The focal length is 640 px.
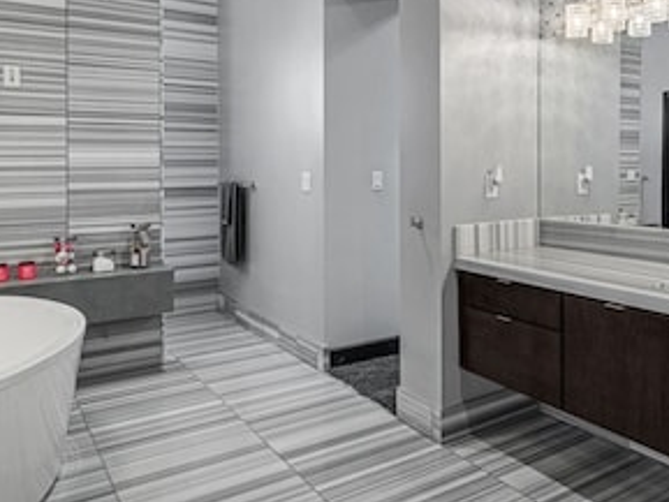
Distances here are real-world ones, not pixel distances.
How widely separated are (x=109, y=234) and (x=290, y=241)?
3.57 ft

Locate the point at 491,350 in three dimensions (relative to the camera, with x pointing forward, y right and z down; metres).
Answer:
(2.85, 0.72, 0.44)

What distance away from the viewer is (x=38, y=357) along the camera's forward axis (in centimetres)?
258

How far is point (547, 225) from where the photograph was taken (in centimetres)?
318

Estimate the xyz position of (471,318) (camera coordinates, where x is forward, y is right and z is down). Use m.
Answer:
(2.98, 0.66, 0.31)

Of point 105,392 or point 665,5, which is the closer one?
point 665,5

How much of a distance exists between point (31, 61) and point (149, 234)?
1189mm

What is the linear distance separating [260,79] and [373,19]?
44.2 inches

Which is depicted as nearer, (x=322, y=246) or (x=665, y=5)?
(x=665, y=5)

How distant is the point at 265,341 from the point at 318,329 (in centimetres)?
80

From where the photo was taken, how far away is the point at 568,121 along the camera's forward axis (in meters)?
3.12

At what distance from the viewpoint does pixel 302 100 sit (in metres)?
4.21

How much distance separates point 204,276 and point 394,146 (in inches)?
93.7

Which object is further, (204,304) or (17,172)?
(204,304)

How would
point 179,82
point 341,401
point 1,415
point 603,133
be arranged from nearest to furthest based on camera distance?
1. point 1,415
2. point 603,133
3. point 341,401
4. point 179,82

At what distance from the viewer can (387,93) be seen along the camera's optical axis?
4.18 metres

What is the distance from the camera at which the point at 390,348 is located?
442 cm

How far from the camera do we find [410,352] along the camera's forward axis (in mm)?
3271

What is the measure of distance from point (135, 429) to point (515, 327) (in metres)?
1.96

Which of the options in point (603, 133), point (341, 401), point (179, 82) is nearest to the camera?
point (603, 133)

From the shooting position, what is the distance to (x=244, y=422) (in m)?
3.50

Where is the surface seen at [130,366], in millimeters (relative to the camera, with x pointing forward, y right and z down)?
(4300, -1167, 669)

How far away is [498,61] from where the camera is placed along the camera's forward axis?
3.03 meters
